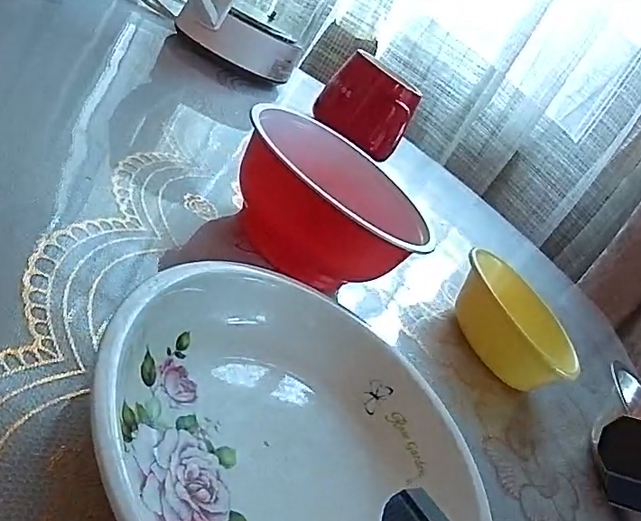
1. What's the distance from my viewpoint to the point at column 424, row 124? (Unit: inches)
40.4
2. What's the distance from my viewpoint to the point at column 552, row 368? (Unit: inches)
13.2
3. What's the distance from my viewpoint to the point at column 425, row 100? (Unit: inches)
40.0
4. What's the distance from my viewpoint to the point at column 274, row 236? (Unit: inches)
10.4
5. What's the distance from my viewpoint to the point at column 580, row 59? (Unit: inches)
38.0
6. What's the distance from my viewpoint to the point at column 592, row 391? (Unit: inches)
20.3
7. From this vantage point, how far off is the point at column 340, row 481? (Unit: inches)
7.3
